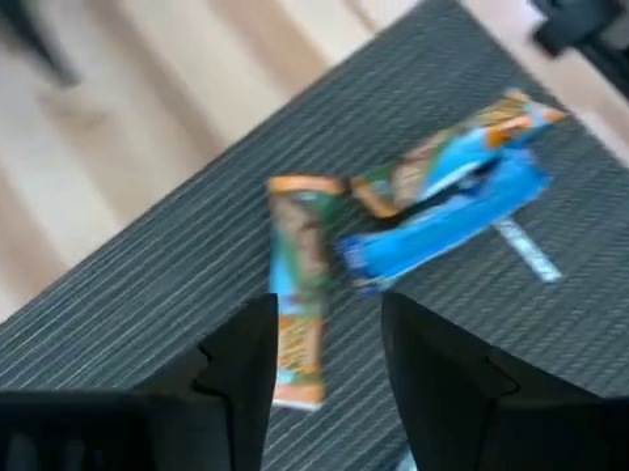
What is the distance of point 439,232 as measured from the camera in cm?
24.8

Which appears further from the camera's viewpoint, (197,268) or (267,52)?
(267,52)

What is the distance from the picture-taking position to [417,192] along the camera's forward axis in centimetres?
25.3

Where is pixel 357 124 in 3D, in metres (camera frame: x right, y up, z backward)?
(0.028, 0.072, -0.280)

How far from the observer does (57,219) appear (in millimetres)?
263

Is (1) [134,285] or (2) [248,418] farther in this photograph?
(1) [134,285]

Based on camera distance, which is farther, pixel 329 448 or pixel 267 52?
pixel 267 52

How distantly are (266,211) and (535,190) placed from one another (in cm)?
16.0

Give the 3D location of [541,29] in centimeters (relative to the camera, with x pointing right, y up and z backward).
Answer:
(15.4, 14.0, -29.4)

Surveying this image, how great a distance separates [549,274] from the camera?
26.4 cm

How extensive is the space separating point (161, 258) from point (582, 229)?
0.263m

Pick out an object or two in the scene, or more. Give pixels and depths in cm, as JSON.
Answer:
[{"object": "orange-brown bar", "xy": [298, 308], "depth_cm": 23.6}, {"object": "blue bar", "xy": [447, 224], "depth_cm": 25.0}]

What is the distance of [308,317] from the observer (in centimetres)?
23.5

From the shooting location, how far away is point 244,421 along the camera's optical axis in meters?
0.067

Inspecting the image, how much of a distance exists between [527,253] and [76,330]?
0.280m

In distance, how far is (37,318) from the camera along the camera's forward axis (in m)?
0.251

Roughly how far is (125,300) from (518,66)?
0.299 m

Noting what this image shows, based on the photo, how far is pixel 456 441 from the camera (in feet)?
0.223
